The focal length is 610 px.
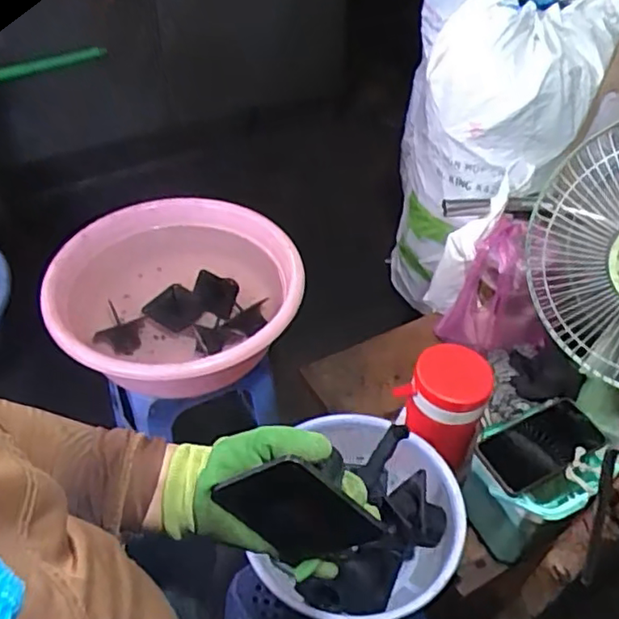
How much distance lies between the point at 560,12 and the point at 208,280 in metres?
0.83

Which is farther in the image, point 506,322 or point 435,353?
point 506,322

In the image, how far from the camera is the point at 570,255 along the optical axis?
77.9cm

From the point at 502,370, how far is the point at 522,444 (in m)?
0.12

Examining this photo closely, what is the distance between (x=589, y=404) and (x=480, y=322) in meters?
0.21

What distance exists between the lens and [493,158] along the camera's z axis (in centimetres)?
121.2

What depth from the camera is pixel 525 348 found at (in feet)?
3.42

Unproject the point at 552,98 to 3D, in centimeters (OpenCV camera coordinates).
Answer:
(44.2, -38.3, 111.8)

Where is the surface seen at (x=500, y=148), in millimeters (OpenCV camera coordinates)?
(368, -311, 1184)

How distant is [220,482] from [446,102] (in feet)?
3.15

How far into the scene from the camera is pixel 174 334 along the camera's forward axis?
1093mm

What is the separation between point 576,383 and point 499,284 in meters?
0.19

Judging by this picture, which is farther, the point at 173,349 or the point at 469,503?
the point at 173,349

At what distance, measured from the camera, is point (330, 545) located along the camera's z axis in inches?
17.15

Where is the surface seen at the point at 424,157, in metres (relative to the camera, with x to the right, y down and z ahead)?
(0.255, -0.337, 1.359)

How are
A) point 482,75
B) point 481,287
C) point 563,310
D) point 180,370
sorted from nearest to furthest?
point 563,310
point 180,370
point 481,287
point 482,75

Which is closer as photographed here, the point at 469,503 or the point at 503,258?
the point at 469,503

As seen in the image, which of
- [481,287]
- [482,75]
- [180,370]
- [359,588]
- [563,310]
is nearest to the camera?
[359,588]

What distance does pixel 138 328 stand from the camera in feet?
3.59

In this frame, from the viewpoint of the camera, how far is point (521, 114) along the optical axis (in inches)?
44.07

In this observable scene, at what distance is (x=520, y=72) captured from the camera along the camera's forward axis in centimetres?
111.8

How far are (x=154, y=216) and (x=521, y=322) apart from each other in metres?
0.72

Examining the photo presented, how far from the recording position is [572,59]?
1.08m
